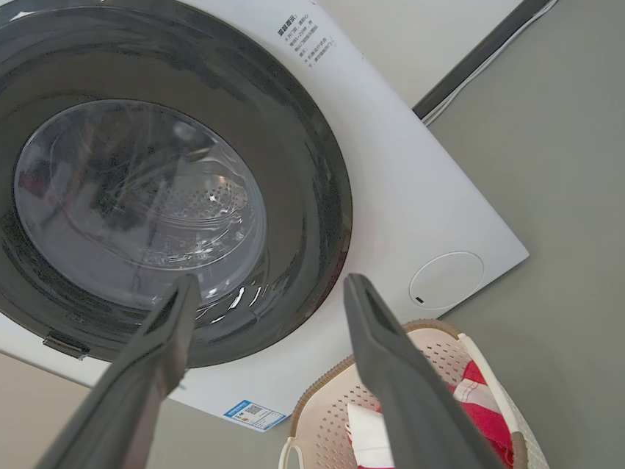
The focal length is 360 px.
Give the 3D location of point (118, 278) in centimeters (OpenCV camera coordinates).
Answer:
(-28.1, 6.5, 49.6)

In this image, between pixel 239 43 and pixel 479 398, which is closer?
pixel 239 43

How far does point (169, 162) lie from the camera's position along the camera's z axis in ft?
1.388

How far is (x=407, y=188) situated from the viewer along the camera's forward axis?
43.4 centimetres

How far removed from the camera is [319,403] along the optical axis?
531 millimetres

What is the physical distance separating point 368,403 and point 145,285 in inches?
14.15

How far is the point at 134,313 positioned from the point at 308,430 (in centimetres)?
30.5

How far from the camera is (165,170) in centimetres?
42.8

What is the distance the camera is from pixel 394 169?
16.43 inches

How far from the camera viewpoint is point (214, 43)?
284 mm

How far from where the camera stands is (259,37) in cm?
32.2

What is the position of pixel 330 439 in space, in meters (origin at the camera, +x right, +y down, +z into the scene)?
(0.025, 0.300, 0.540)

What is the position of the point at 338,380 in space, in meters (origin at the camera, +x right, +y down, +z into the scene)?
(0.035, 0.204, 0.518)

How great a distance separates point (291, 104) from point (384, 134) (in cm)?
12.0

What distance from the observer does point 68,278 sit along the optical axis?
1.530ft

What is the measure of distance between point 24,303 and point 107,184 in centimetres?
20.4

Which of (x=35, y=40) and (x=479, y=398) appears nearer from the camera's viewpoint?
(x=35, y=40)

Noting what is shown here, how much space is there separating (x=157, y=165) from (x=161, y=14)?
7.63 inches

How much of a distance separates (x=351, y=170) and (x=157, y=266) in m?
0.307

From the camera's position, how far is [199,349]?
20.39 inches
